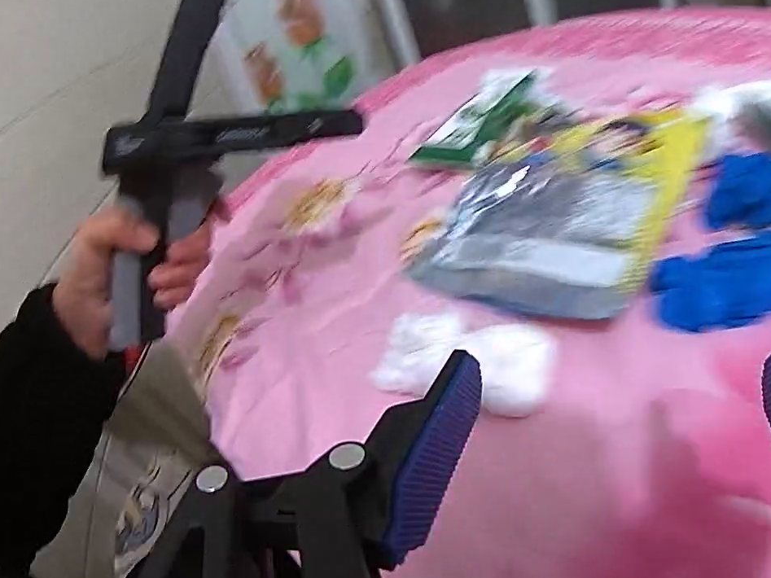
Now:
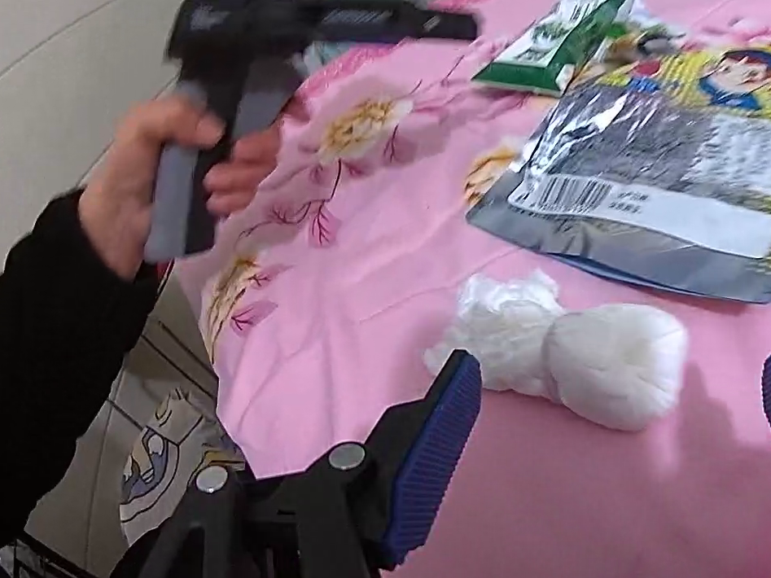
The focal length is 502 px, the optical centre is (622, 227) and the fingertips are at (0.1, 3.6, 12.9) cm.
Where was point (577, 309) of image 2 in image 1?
[478, 332]
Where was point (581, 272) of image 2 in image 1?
[487, 307]
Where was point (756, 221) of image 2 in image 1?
[614, 259]
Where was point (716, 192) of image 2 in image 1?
[586, 239]
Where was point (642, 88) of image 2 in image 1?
[536, 161]
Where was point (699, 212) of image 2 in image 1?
[573, 256]
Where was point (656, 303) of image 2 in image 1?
[539, 326]
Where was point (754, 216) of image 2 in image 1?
[613, 255]
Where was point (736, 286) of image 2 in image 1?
[595, 308]
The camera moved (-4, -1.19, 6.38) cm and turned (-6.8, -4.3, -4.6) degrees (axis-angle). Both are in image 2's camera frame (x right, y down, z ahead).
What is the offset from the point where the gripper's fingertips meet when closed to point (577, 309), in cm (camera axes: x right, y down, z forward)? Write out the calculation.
Same point in image 1: (478, 332)
Lens distortion: too large to triangulate
Depth by eye ≈ 21.1 cm
Right of the camera = (x − centre x) × depth / focal length = (577 − 622) × 21.1 / 502 = -1.9 cm
Down from the camera = (y − centre y) × depth / focal length = (309 − 227) × 21.1 / 502 = 3.4 cm
From the fingertips = (right, down, depth) − fingertips = (-1.9, 3.4, 21.1) − (0.1, 3.6, 12.9) = (-2.0, -0.2, 8.2) cm
Between the fingers? no
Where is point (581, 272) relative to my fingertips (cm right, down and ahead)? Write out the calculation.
Same point in image 1: (487, 307)
Lens distortion: too large to triangulate
Depth by eye ≈ 22.5 cm
Right of the camera = (x − centre x) × depth / focal length = (581 − 622) × 22.5 / 502 = -1.8 cm
Down from the camera = (y − centre y) × depth / focal length = (272 − 227) × 22.5 / 502 = 2.0 cm
From the fingertips = (right, down, depth) − fingertips = (-1.8, 2.0, 22.5) − (0.1, 3.6, 12.9) = (-1.9, -1.6, 9.6) cm
Between the fingers? no
